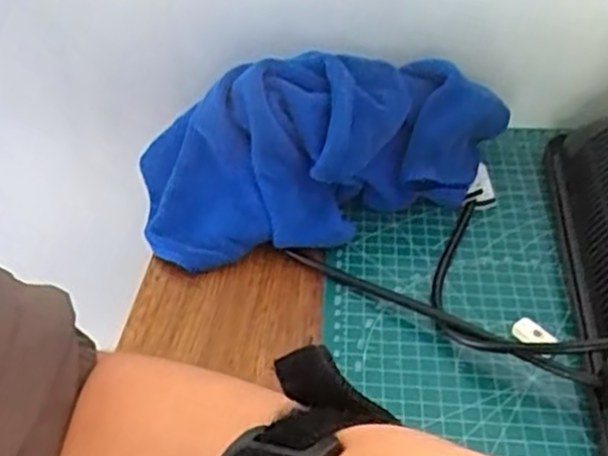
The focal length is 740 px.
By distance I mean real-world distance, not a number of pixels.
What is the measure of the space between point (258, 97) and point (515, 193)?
7.47 inches

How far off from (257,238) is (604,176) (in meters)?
0.231

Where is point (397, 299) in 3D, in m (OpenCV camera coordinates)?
(0.054, 0.041, 0.424)

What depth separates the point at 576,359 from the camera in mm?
362

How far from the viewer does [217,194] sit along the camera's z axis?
0.476m

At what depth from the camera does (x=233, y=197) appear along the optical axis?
0.469m

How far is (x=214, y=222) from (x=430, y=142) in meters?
0.145

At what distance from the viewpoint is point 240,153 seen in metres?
0.467

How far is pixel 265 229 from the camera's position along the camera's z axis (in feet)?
1.507

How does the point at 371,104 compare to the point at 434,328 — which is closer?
the point at 434,328

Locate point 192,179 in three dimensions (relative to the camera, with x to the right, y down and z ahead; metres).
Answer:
(-0.073, -0.032, 0.488)

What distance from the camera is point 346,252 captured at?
1.513 ft

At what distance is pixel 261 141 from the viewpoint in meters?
0.455

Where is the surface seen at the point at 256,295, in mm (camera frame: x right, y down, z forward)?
(-28, 40, 441)

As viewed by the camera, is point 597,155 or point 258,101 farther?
point 597,155

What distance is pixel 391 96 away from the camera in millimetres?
473

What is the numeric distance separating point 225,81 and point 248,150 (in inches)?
1.72

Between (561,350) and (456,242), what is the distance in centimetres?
11.8

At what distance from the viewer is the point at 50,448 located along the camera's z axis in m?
0.264

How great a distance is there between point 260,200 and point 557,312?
7.40 inches

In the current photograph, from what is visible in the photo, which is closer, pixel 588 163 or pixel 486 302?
pixel 486 302
